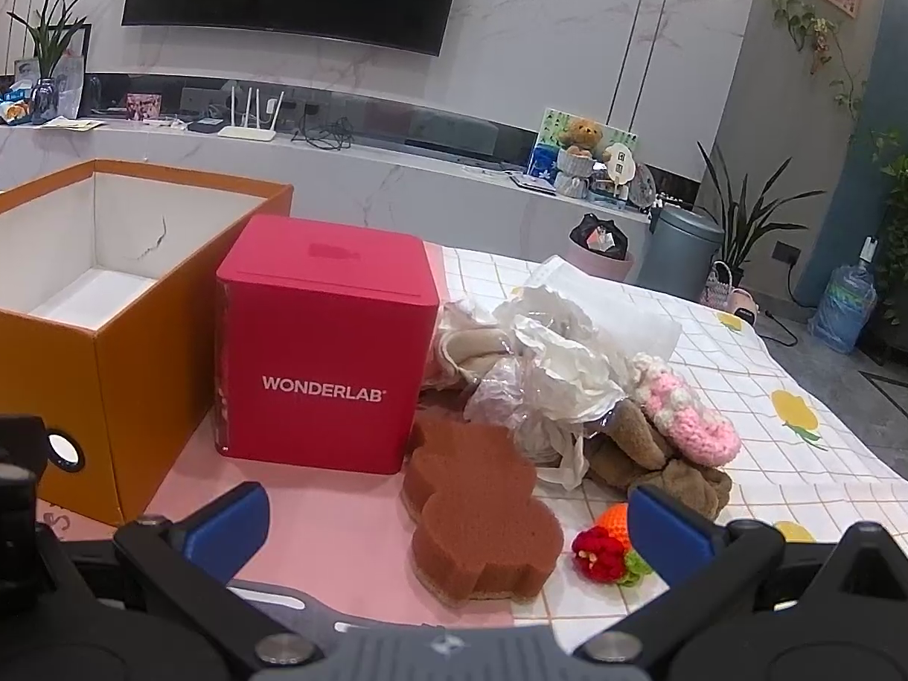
Prompt: Assuming x increases rightward, does the orange box @ column 64, row 298 have a smaller x-coordinate than the image's centre pixel?
Options: no | yes
Response: yes

Prompt: If the orange box @ column 64, row 298 were slid straight up to the top edge of the photo, would it still be in the left half?
Options: yes | no
Response: yes

